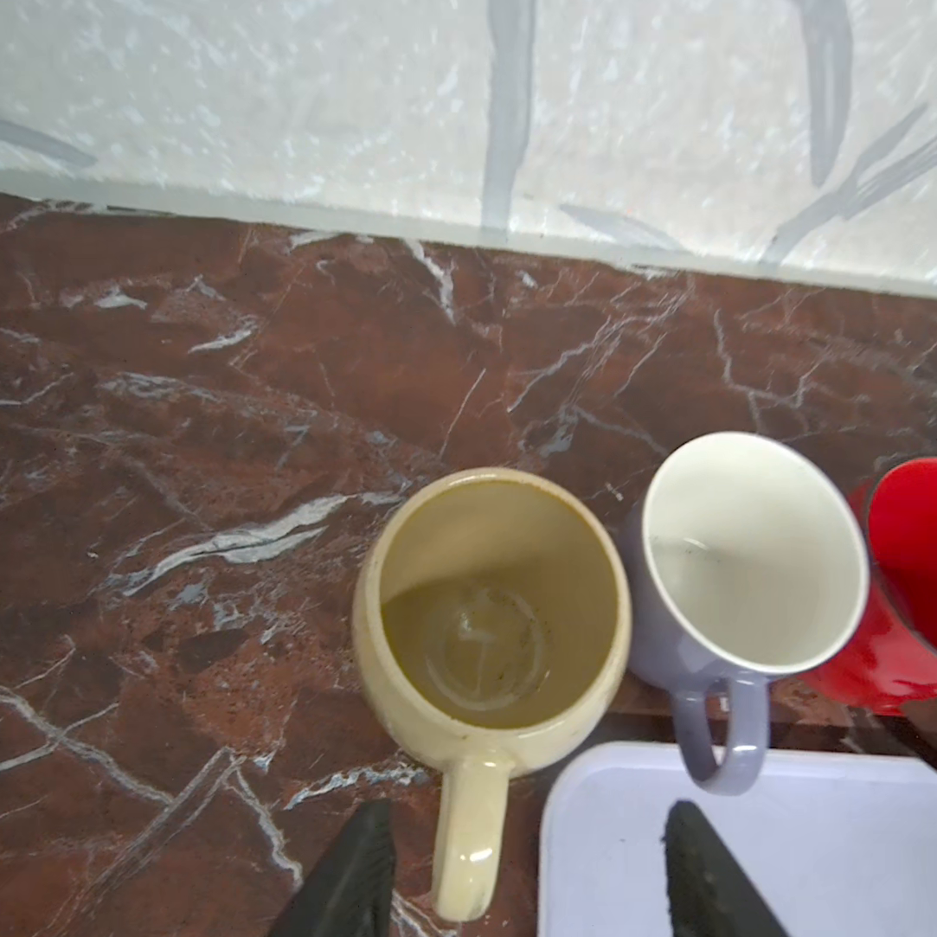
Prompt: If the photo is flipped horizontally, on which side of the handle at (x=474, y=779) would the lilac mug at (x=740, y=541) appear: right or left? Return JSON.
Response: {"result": "left"}

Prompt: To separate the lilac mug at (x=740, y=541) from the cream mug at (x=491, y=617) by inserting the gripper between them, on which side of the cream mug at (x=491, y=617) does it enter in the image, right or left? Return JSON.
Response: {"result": "right"}

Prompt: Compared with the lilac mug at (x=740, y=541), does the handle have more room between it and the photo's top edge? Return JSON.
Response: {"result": "yes"}

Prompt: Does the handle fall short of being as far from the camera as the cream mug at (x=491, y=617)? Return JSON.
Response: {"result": "yes"}

